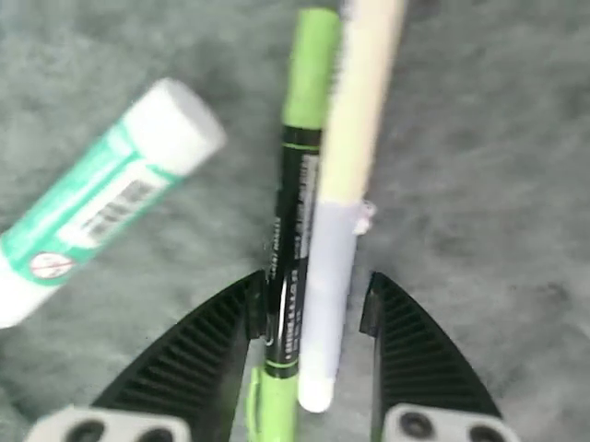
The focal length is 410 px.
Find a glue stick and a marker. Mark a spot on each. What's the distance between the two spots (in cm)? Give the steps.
Glue stick: at (169, 133), depth: about 9.6 cm
Marker: at (371, 22), depth: about 9.5 cm
Difference in the image plane: about 5.3 cm
Depth difference = 9.6 - 9.5 = 0.1 cm
Distance = sqrt(difference in the image plane^2 + depth difference^2) = sqrt(5.3^2 + 0.1^2) = 5.3 cm
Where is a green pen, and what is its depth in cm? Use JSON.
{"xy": [273, 387], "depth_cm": 13.3}
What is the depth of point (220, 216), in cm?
12.5
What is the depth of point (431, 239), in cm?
12.3
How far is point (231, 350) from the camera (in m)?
0.101
